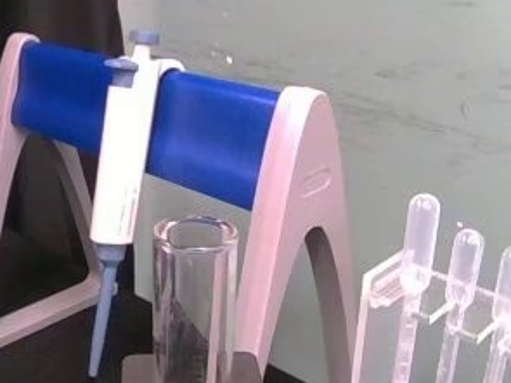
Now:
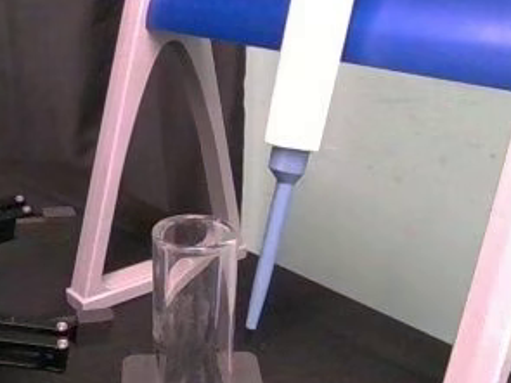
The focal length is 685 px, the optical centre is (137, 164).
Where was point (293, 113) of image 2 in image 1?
[108, 219]
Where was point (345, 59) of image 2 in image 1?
[148, 172]
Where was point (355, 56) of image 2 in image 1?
[156, 170]
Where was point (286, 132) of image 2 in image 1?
[104, 233]
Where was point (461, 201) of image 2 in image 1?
hidden
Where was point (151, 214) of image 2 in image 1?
[42, 253]
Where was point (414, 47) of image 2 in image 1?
[192, 170]
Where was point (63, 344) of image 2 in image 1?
out of view
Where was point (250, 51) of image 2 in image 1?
hidden
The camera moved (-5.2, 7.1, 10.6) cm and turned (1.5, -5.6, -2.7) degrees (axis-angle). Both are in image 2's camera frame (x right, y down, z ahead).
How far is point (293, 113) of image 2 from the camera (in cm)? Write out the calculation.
In image 1: (108, 219)
Lens distortion: small
Without the rotation = (108, 219) rotated by (-1.5, 5.6, 2.7) degrees = (172, 237)
Disparity in y = 237 - 113 = 124 px
Pixels from centre = 237 - 164 = 73 px
Depth = (focal length * move down - pixels from centre * move ahead) / disparity = (685 * 7.1 - 73 * 10.6) / 124 = (4863.5 - 773.8) / 124 = 4089.7 / 124 = 33.0 cm
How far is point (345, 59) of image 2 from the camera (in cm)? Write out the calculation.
In image 1: (148, 172)
Lens distortion: small
Without the rotation = (148, 172) rotated by (-1.5, 5.6, 2.7) degrees = (214, 192)
Disparity in y = 192 - 59 = 133 px
Pixels from centre = 192 - 164 = 28 px
Depth = (focal length * move down - pixels from centre * move ahead) / disparity = (685 * 7.1 - 28 * 10.6) / 133 = (4863.5 - 296.8) / 133 = 4566.7 / 133 = 34.3 cm
